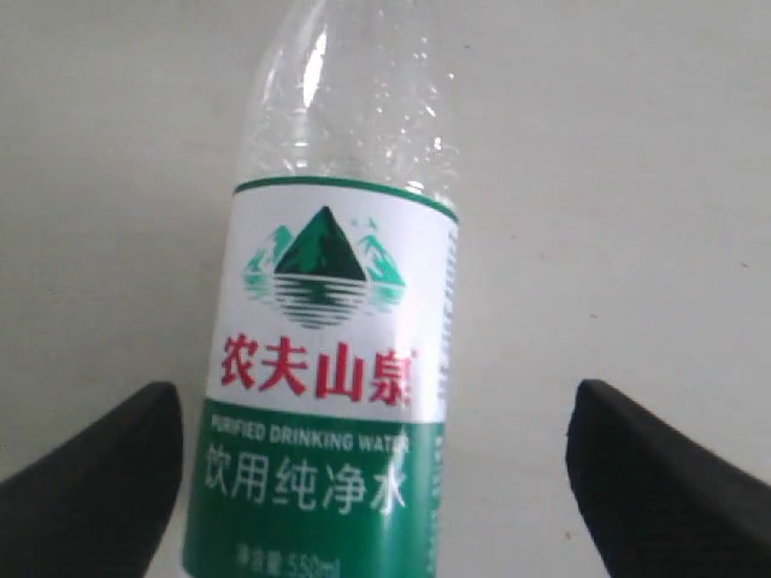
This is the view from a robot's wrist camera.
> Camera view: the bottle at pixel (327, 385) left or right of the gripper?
Left, no doubt.
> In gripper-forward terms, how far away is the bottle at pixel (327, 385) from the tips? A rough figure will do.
Roughly 1 cm.
